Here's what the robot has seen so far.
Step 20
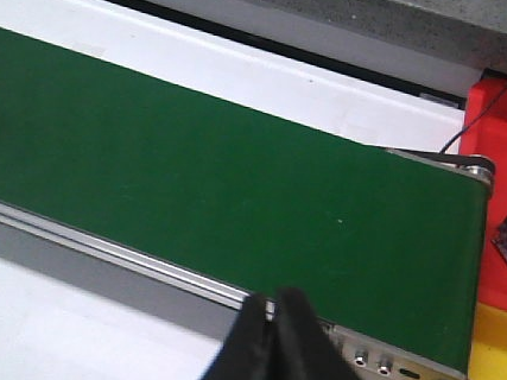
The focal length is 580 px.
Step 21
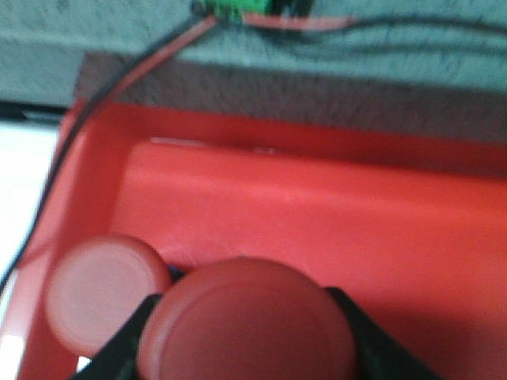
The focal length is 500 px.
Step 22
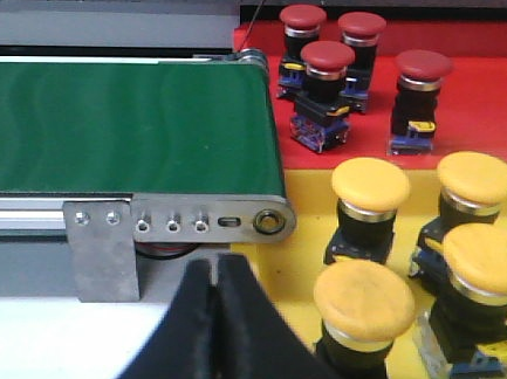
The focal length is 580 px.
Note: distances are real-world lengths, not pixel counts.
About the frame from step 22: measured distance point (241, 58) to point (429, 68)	129 mm
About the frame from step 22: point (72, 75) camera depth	380 mm
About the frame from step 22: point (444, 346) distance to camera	272 mm
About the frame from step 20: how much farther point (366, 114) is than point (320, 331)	456 mm
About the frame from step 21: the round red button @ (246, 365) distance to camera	80 mm
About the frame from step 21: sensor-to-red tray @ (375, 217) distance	241 mm
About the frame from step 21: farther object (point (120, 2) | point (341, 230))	point (341, 230)
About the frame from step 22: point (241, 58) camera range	414 mm
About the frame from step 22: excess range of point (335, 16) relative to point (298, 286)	225 mm
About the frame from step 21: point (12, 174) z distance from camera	256 mm
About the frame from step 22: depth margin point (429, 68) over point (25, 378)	113 mm
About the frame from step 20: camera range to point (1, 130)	403 mm
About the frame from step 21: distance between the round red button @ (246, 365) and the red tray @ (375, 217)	172 mm
